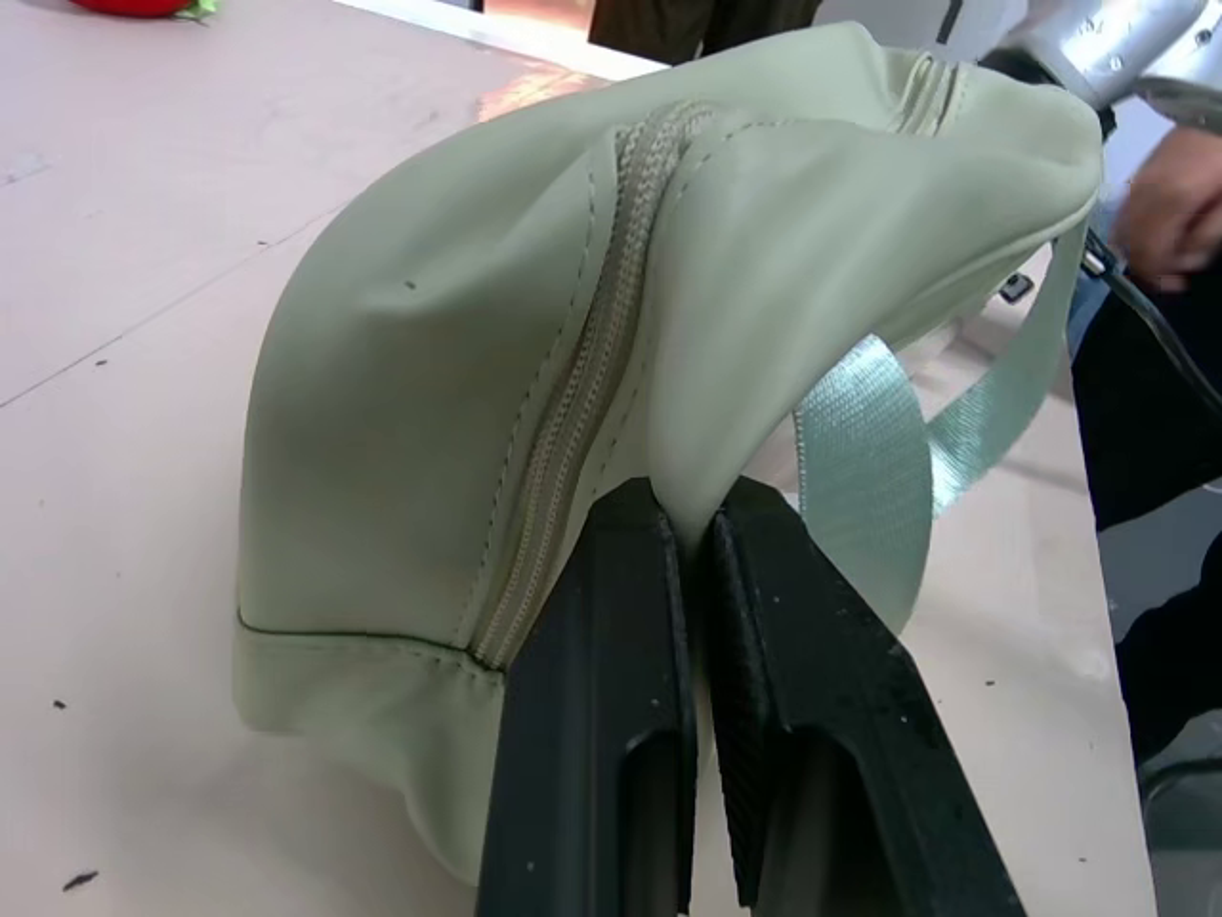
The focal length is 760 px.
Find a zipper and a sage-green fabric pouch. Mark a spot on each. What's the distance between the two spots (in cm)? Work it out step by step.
Zipper: pixel (652, 148), depth ≈ 9.7 cm
Sage-green fabric pouch: pixel (592, 295), depth ≈ 9.8 cm
Offset across the image ≈ 2.0 cm
Depth offset = 9.8 - 9.7 = 0.1 cm
Total distance = sqrt(offset across the image^2 + depth offset^2) = sqrt(2.0^2 + 0.1^2) = 2.0 cm
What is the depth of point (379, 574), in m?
0.117
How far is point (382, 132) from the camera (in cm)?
45.8
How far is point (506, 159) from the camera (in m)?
0.105
